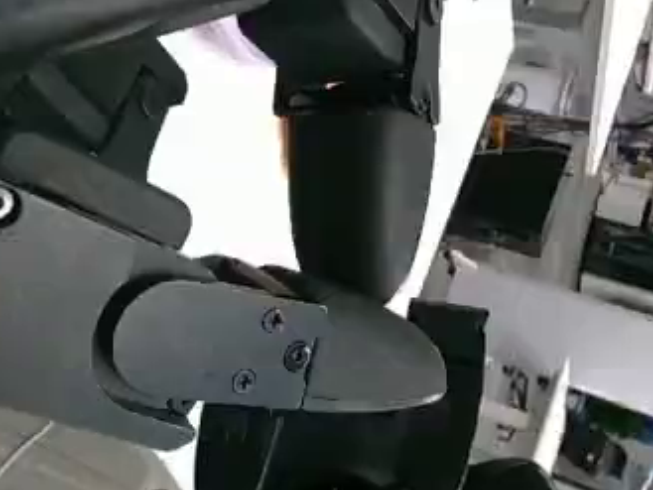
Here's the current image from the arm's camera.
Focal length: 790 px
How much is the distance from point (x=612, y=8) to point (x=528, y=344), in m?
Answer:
2.27 meters
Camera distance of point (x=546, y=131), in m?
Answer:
2.81 meters
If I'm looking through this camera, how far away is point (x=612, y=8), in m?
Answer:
1.20 meters
